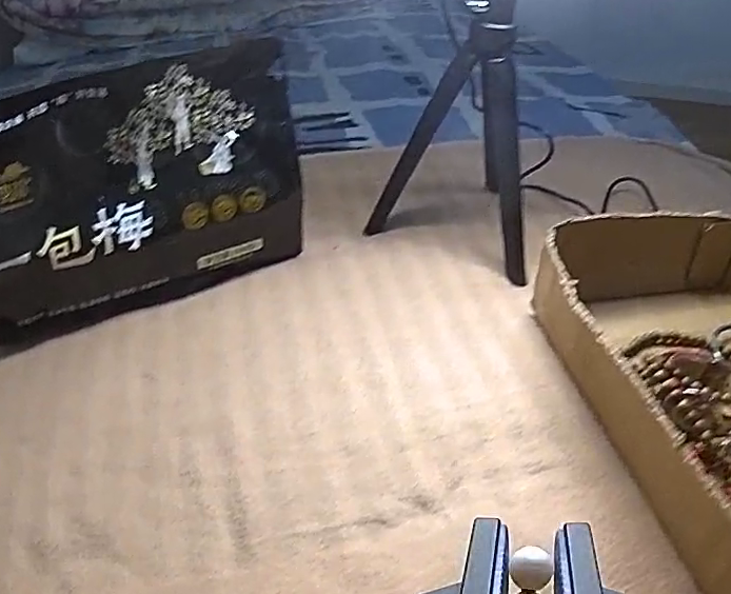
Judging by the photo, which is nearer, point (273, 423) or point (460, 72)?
point (273, 423)

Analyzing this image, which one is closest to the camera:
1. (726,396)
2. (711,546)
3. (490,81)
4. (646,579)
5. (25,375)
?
(711,546)

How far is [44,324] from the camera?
408 millimetres

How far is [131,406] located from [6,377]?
101mm

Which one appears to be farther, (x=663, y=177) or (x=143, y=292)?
(x=663, y=177)

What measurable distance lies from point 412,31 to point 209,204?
784 millimetres

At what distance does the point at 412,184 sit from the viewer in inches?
21.85

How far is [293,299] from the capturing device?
426mm

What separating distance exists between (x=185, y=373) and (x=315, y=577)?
15.4 centimetres

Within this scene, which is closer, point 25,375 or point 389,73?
point 25,375

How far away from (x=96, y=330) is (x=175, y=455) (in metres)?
0.130

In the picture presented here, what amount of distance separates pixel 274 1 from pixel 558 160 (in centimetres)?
69.8

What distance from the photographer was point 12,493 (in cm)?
29.9

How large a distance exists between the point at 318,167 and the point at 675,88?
1768mm

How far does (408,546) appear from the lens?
276 mm

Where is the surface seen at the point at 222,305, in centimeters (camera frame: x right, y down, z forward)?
(-9.5, 0.4, 42.2)

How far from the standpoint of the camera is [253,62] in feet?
1.326

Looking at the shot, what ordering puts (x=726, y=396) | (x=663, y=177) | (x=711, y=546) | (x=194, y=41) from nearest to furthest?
(x=711, y=546) → (x=726, y=396) → (x=663, y=177) → (x=194, y=41)

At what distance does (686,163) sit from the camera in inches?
24.84

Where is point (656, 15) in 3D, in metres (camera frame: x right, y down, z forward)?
(0.835, -0.899, 1.726)

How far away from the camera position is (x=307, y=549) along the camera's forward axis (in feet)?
0.908

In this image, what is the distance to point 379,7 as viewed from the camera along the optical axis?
1.146 m

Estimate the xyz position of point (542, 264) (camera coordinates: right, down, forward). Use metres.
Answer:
(0.104, -0.020, 0.374)
